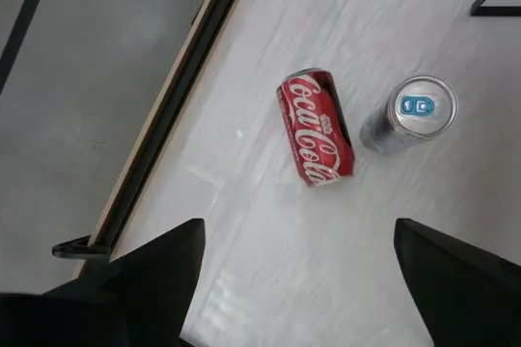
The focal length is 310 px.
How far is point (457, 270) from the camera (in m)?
0.074
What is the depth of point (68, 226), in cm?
139.3
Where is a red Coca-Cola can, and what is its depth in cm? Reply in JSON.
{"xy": [317, 133], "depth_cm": 32.2}
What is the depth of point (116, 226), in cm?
41.7
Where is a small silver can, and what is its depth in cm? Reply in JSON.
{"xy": [416, 117], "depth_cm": 24.5}
